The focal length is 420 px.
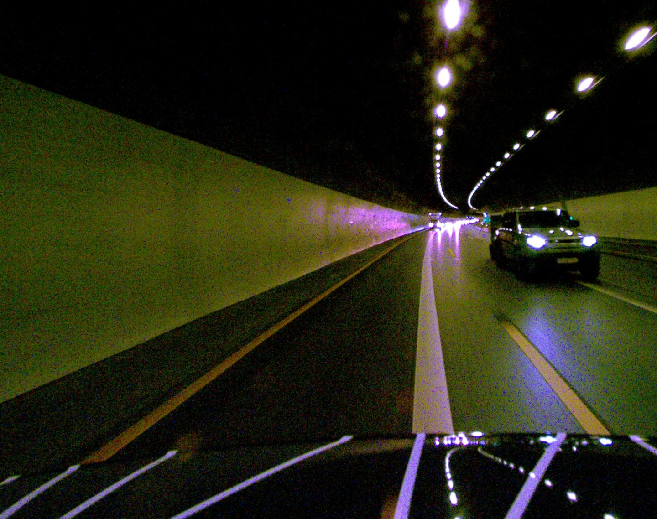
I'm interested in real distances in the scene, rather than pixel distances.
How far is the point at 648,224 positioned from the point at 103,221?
25.5m

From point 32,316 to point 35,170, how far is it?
4.96 ft

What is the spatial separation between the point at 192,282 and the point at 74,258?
2404 millimetres

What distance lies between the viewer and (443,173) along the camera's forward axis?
52.8 metres

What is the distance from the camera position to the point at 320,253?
52.6 ft

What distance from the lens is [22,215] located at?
5.03m

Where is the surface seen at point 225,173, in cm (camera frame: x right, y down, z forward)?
(-188, -172, 872)

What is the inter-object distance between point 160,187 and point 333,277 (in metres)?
6.85

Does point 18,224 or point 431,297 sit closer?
point 18,224

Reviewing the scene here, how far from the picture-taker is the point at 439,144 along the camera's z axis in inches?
1149

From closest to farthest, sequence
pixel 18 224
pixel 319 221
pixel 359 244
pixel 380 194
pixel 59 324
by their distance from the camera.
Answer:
pixel 18 224 → pixel 59 324 → pixel 319 221 → pixel 359 244 → pixel 380 194

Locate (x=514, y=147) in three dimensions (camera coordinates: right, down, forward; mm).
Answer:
(16049, -9570, 32430)

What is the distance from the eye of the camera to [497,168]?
44938mm

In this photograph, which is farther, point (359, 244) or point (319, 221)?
point (359, 244)

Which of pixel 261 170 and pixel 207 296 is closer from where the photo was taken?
pixel 207 296

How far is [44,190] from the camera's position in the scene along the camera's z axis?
519 centimetres

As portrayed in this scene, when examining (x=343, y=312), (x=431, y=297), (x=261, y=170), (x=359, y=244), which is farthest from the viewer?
(x=359, y=244)

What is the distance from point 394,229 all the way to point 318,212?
92.5 feet

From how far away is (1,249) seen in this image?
4.85 metres

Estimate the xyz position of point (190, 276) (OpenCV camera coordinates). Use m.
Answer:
(-2.22, 0.27, 7.96)

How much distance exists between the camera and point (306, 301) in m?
9.36

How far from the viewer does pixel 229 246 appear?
9.31 metres

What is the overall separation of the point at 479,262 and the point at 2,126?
13.1m
